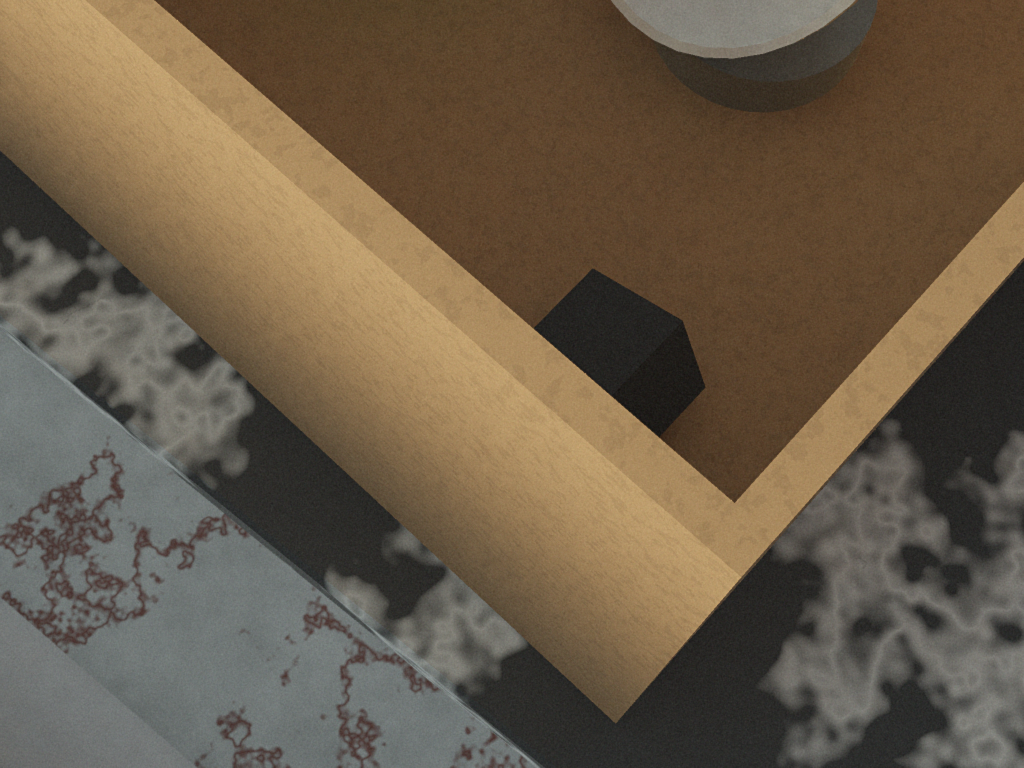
- Of point (580, 97) and point (391, 348), is the latter farther from the camera? Return a boolean.
- false
- What is the distance between point (990, 448) and point (243, 317), measured point to point? Tell me briefly.
- approx 227 millimetres
- Say which is nearer to the lens: point (835, 166) or point (243, 317). Tell me briefly.
- Point (243, 317) is the nearer one.
- Point (1013, 281) is how far from the camera? Tell me briefly.
- Roughly 439 millimetres.
- What distance is point (440, 351) from the camera at? Tell me briefly.
- About 215 millimetres from the camera.
- the depth at point (990, 448)? Tell me briefly.
- 422 millimetres from the camera.
